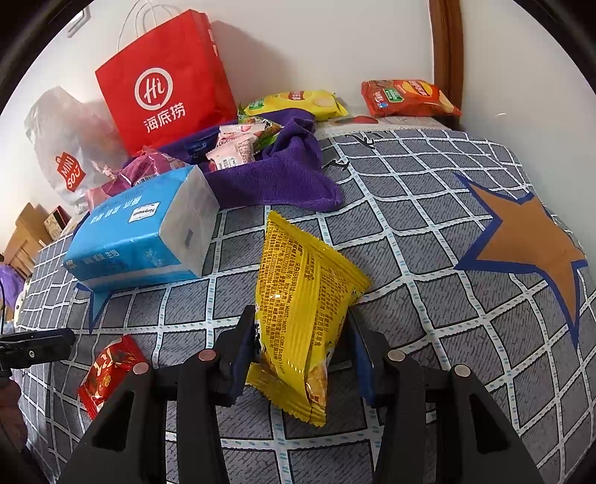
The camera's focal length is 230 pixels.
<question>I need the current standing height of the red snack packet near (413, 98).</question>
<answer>I'd say 52 mm.</answer>
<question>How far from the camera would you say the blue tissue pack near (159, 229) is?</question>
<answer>I'd estimate 119 mm.</answer>
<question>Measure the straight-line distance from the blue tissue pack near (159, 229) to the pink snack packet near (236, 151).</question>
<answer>It's about 148 mm.</answer>
